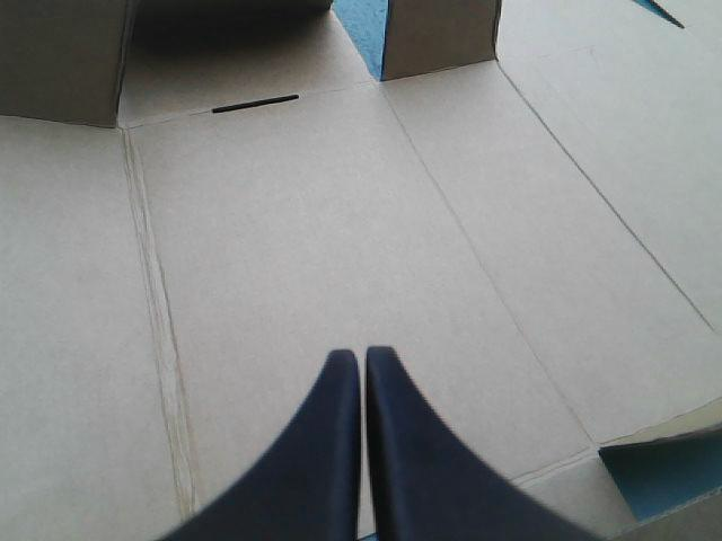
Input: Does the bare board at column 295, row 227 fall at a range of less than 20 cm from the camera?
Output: No
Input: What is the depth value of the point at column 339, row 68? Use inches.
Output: It's roughly 17 in from the lens.
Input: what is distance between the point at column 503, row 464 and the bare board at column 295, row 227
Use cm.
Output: The distance is about 17 cm.
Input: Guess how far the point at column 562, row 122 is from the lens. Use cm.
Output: Approximately 40 cm.
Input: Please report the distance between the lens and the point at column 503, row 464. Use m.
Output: 0.25 m from the camera.
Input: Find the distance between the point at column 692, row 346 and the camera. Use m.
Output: The depth is 0.30 m.
